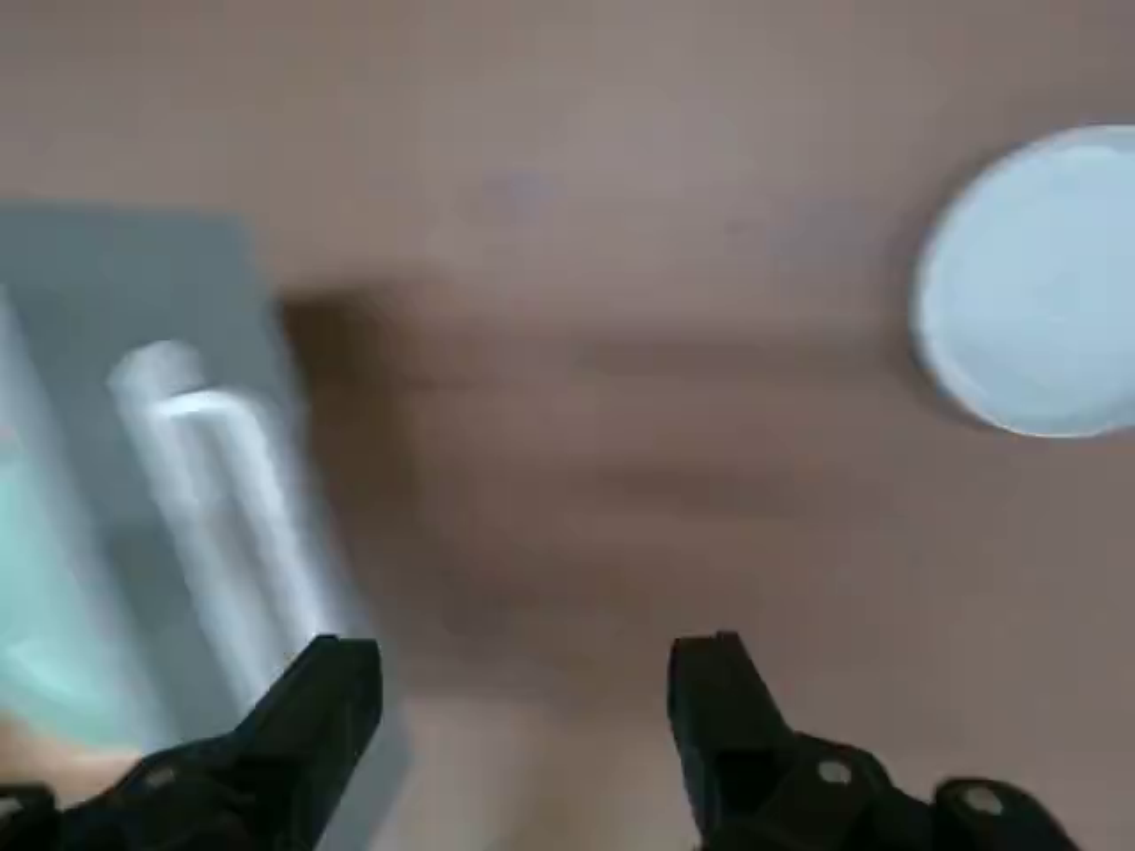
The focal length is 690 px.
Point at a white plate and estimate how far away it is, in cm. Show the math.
Position in the image: (1022, 311)
Edges: (1023, 149), (1023, 433)
Size in pixels = 433 - 149 = 284 px
Real size ≈ 17.6 cm
Depth = focal length * real size / size in pixels = 690 * 17.6 / 284 = 42.8 cm
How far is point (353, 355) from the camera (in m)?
0.505
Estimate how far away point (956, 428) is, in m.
0.461
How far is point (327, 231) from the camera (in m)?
0.483
